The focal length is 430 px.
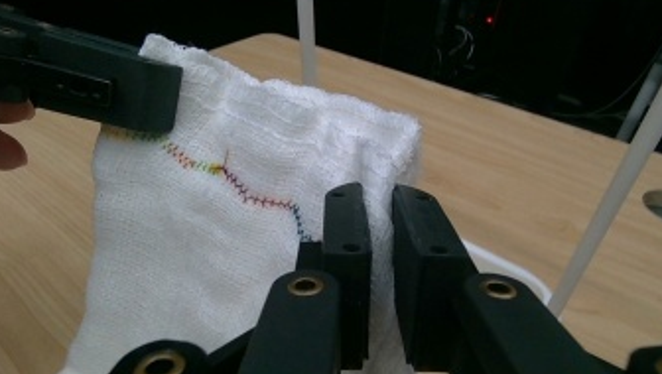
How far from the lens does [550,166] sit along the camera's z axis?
1.245 ft

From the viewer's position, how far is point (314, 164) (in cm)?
12.1

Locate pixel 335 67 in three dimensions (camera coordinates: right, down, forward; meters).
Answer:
(0.007, -0.152, 0.555)

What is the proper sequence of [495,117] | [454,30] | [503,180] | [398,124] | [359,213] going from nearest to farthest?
[359,213]
[398,124]
[503,180]
[495,117]
[454,30]

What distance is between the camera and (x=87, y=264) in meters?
0.282

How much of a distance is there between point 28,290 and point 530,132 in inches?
17.26

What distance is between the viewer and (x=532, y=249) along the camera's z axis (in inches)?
11.65

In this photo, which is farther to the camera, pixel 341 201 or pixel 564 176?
pixel 564 176

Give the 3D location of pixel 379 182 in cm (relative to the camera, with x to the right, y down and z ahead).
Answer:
(1.2, -0.1, 10.5)

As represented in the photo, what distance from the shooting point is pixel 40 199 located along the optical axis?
1.106 ft

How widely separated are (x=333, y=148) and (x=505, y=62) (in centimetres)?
191.6

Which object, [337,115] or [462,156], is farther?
[462,156]

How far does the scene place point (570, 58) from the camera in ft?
4.569

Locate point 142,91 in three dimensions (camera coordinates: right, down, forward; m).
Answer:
(-0.059, -0.030, 0.137)

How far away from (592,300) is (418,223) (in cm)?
23.4

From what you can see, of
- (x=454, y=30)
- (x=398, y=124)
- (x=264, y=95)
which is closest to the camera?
(x=398, y=124)

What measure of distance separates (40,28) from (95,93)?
0.086ft

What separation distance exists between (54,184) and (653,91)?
63.10 inches

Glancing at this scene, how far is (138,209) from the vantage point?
152mm

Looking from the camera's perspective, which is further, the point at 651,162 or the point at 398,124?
the point at 651,162

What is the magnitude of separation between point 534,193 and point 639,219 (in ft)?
0.255

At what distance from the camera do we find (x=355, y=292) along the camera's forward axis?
0.074 meters

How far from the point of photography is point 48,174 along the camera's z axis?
364 millimetres
